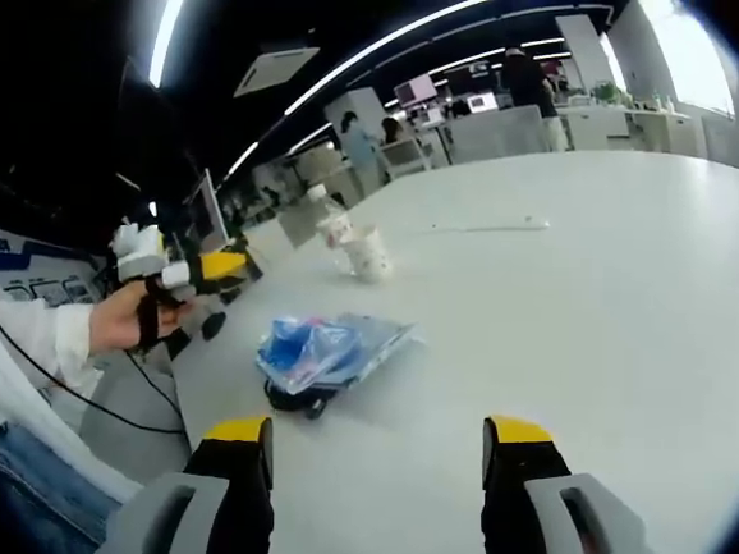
**Question:** What does the paper cup @ 363,248 measure across?
**Answer:** 58 millimeters

**Question:** Next: overall length of the paper cup @ 363,248.
**Answer:** 99 millimeters

**Question:** What distance is the paper cup @ 363,248 from the camera at?
**Answer:** 420 millimeters

